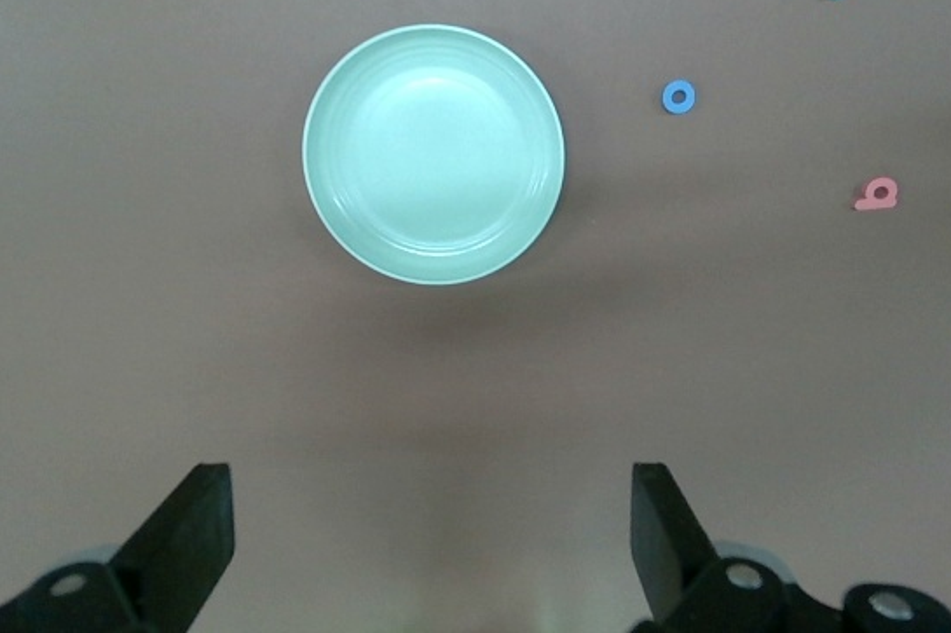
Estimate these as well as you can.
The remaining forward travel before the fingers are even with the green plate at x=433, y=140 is 37.4 cm.
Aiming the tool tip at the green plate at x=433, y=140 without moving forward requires 2.4 cm to the left and 9.4 cm up.
